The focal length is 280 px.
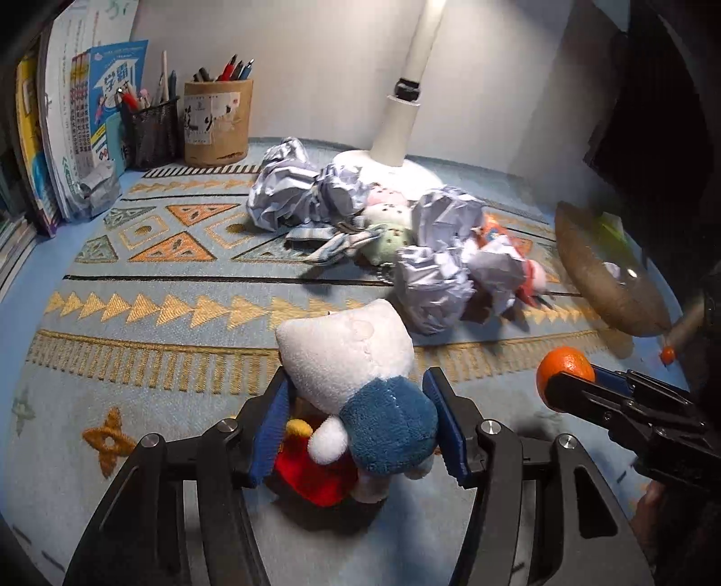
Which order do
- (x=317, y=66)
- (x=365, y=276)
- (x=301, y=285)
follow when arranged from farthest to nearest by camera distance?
(x=317, y=66), (x=365, y=276), (x=301, y=285)

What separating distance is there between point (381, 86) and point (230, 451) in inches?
18.15

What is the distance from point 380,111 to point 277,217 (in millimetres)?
283

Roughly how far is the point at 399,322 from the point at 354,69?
0.397 meters

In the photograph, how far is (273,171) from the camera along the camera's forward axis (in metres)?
0.204

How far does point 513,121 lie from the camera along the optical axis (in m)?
0.375

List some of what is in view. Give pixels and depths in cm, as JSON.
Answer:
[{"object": "patterned blue woven cloth", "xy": [135, 271], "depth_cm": 17.3}]

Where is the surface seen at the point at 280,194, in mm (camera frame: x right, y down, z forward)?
(-63, -88, 210)

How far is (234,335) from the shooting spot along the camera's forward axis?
0.531 ft

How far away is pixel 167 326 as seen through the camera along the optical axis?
15.2 centimetres

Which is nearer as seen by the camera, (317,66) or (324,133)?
(317,66)

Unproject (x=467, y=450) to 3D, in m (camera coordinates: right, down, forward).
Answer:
(0.032, 0.044, 0.068)

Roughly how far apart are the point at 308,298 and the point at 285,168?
0.358ft

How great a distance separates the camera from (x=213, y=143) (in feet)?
0.918

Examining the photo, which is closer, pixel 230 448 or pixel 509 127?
pixel 230 448

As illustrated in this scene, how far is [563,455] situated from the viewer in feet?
0.180

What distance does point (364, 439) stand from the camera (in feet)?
0.274

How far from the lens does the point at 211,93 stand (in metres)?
0.228
